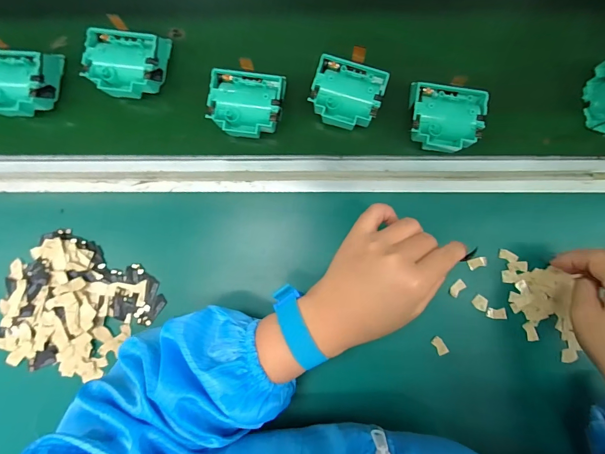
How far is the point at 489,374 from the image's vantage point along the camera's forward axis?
389mm

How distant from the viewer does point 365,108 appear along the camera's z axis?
0.37m

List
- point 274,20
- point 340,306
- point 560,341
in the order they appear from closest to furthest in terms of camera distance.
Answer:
point 340,306 < point 560,341 < point 274,20

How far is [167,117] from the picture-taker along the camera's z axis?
18.00 inches

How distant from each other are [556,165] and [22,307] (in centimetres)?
61.0

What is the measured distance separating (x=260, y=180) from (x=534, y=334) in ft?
1.12

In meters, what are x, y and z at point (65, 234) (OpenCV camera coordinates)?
(-0.263, 0.009, 0.409)

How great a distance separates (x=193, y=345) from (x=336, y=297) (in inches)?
4.77

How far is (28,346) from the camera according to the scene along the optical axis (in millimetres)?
401

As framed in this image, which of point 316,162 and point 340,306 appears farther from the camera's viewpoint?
point 316,162

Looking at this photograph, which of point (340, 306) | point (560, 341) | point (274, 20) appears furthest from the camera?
point (274, 20)

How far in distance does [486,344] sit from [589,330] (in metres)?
0.11

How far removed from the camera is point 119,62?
39.0 centimetres

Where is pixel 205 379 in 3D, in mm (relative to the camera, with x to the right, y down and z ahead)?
(-74, 117, 278)

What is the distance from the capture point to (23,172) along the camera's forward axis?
1.367ft

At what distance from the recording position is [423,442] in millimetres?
286

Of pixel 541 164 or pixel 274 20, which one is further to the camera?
pixel 274 20

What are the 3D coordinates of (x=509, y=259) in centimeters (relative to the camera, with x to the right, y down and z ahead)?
(22.7, 3.6, 38.5)

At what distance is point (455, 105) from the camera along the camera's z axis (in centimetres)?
36.7

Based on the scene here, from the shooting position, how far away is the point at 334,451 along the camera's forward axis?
282 mm

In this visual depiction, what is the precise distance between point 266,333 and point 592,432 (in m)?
0.31

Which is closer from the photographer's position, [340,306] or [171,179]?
[340,306]

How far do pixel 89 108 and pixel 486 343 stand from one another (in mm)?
543
